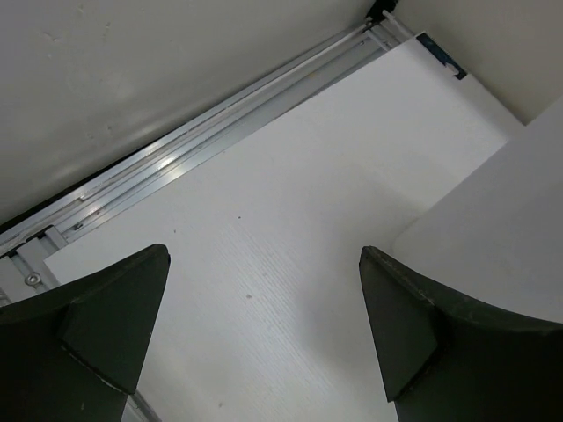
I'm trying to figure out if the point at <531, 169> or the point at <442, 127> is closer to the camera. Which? The point at <531, 169>, I think.
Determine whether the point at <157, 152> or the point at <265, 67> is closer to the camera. Pretty sure it's the point at <157, 152>.
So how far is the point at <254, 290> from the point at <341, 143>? roughly 23.7 cm
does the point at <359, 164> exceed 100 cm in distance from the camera no
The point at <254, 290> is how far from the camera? Its depth is about 37.1 cm.
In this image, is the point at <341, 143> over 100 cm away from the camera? no
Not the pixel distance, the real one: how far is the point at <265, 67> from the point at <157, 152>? About 22.1 cm apart.
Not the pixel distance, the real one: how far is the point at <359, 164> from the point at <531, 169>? About 25.1 cm.
